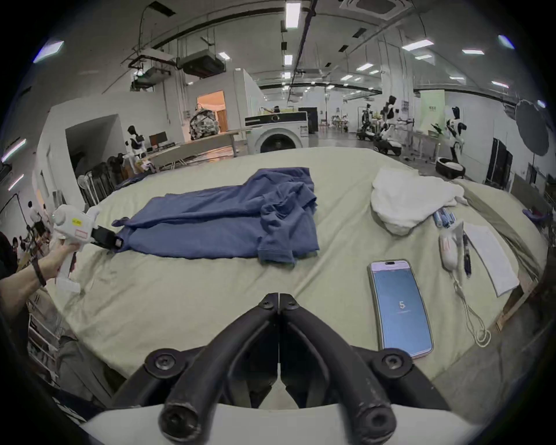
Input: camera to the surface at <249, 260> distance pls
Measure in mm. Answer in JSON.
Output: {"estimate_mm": 271}
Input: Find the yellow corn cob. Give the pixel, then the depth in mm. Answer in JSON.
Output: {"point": null, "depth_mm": null}
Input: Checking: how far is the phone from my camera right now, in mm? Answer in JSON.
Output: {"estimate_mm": 155}
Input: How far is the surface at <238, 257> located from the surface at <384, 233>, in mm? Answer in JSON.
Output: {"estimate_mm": 277}
